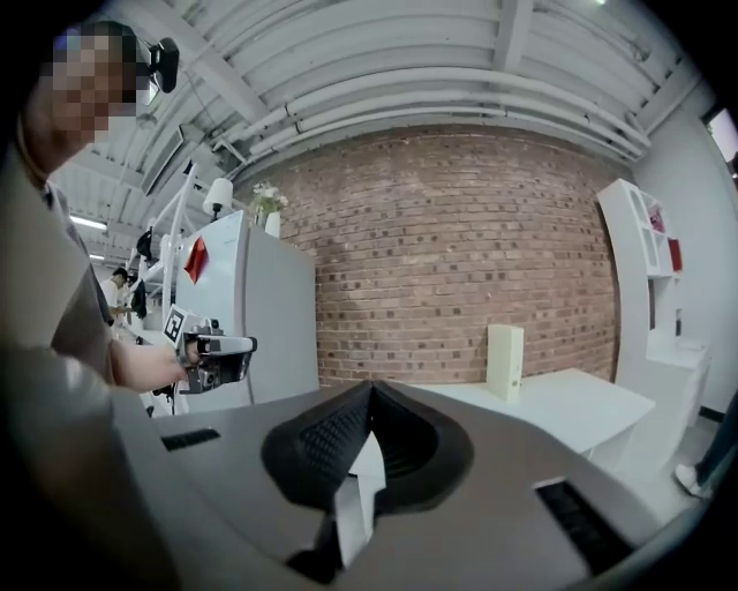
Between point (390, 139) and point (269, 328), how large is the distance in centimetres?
145.5

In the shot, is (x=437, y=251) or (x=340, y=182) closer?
(x=437, y=251)

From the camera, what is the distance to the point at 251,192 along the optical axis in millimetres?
1315

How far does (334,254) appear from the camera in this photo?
105.2 cm

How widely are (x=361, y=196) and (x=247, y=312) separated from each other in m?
0.946

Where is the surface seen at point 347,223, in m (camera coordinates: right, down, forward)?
(-0.162, -0.460, 1.047)

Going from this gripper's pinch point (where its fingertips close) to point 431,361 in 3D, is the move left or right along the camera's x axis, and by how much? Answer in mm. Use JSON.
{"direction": "right", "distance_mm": 327}

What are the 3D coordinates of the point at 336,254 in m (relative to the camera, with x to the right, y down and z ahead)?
(-0.230, -0.257, 1.050)

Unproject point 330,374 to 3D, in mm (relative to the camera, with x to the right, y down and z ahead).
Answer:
(-266, 491, 1010)

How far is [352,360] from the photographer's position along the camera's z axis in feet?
3.231

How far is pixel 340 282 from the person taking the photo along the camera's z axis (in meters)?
1.031

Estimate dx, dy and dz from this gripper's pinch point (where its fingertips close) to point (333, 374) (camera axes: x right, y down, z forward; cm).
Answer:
(-23.6, 43.4, 89.9)

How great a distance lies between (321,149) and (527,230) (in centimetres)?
162.3

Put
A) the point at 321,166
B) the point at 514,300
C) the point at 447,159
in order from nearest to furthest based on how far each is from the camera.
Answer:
the point at 514,300 → the point at 447,159 → the point at 321,166

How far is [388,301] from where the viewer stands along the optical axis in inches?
37.82

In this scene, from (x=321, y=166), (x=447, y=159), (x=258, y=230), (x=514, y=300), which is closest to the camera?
(x=258, y=230)

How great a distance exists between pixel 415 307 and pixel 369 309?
258 mm

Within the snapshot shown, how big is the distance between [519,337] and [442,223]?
712 millimetres

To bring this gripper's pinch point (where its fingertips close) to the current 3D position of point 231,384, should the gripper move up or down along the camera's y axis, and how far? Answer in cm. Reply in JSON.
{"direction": "down", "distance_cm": 23.8}

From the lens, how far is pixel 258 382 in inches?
20.23

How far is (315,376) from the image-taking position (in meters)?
0.918

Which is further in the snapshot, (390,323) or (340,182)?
(340,182)

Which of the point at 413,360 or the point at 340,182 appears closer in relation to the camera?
the point at 413,360

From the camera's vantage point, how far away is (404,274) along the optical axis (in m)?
0.951

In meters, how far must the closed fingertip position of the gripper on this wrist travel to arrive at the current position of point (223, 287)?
0.600

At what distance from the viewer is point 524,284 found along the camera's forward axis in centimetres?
79.6

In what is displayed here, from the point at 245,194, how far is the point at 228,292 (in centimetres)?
156.0
